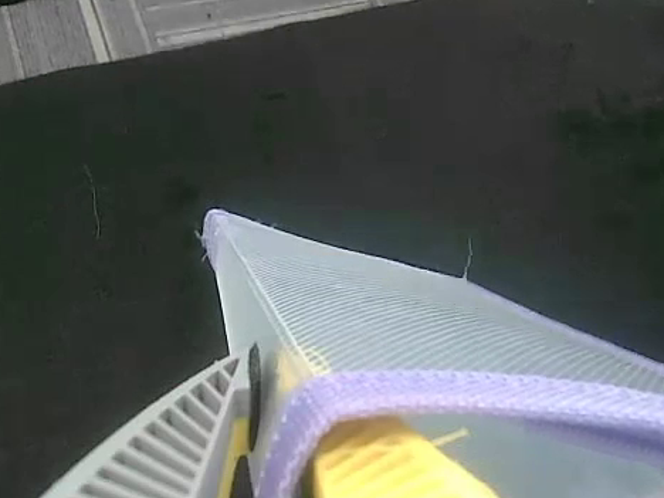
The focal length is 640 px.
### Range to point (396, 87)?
It's roughly 35.8 centimetres from the lens.

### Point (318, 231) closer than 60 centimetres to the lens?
yes

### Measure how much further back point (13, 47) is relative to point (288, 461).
Estimated 101.1 centimetres.

